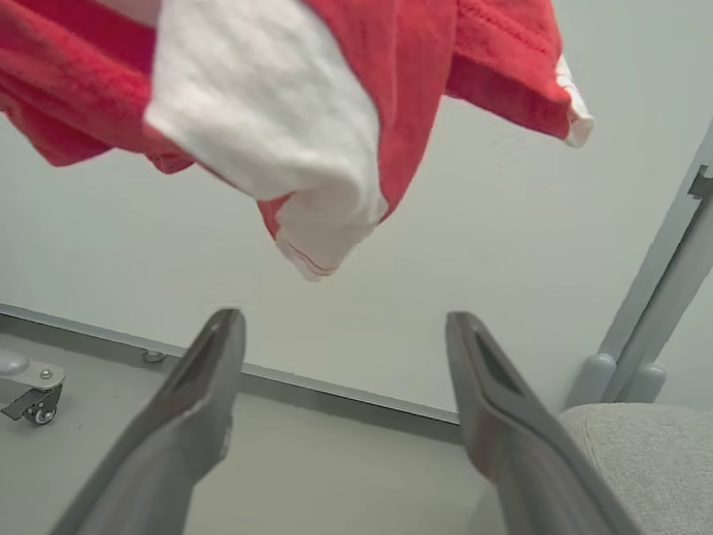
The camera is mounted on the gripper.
[request] Which is nearest the camera out of the hanging jersey at [285, 48] and the caster at [28, 399]?
[reply] the hanging jersey
[request] Which of point [503, 165] and point [321, 169] is the camera farther from?
[reply] point [503, 165]
[request] depth check: point [659, 500] beyond point [116, 320]?
[reply] no
[request] Need the farther of point [74, 22] and point [297, 332] from the camera.
[reply] point [297, 332]
[request] In this image, is point [161, 315] over 180 centimetres away from the camera?
[reply] no
